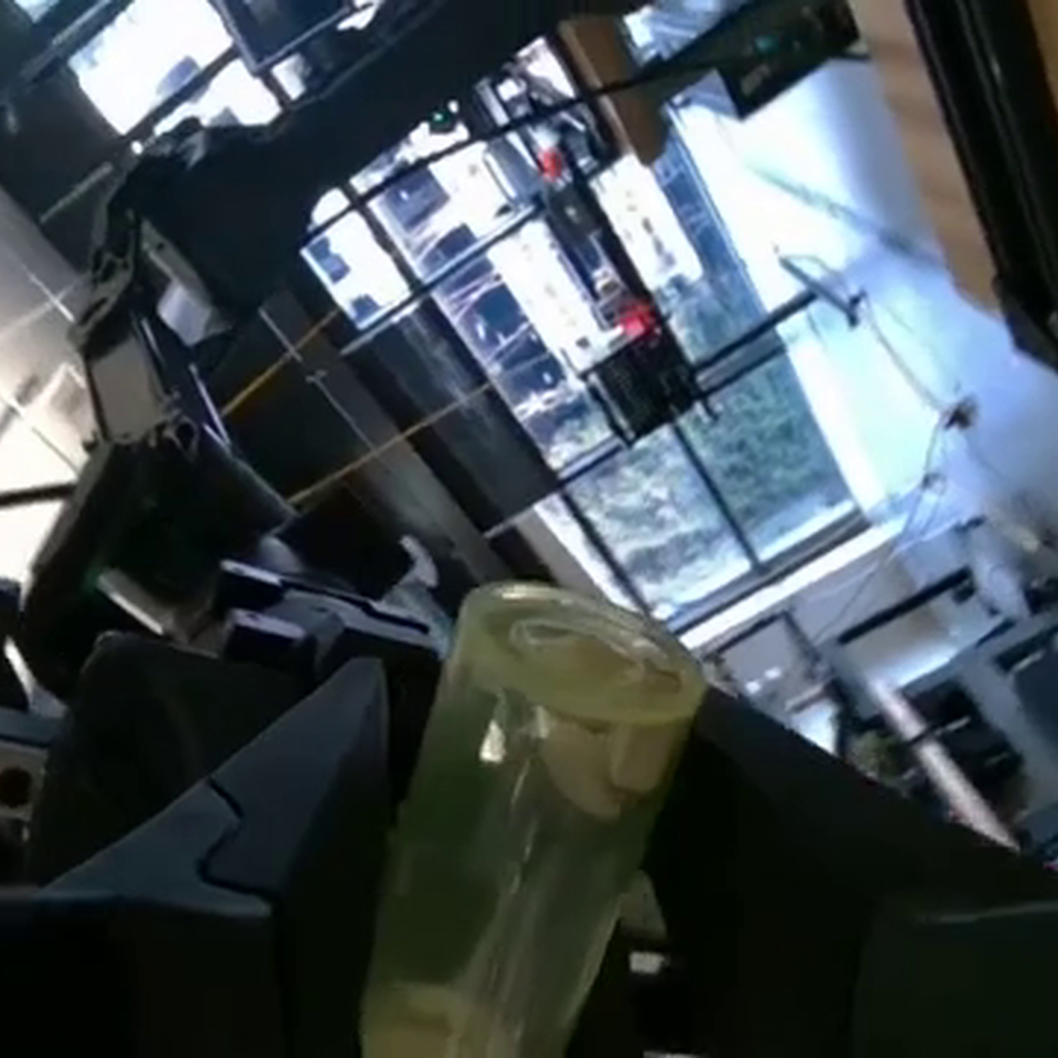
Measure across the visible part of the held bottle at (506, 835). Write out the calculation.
Actual size ≈ 2.2 cm
Endpoints: (405, 804), (638, 875)
Size in pixels = sqrt((638 - 405)^2 + (875 - 804)^2) = 244 px
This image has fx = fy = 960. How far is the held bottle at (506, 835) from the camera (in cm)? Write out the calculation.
Distance from the camera = focal length * actual size / size in pixels = 960 * 2.2 / 244 = 8.7 cm
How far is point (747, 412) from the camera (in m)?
4.55
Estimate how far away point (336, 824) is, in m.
0.07
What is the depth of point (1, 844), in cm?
15.5
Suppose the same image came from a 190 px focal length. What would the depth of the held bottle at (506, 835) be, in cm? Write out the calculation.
Distance from the camera = focal length * actual size / size in pixels = 190 * 2.2 / 244 = 1.7 cm
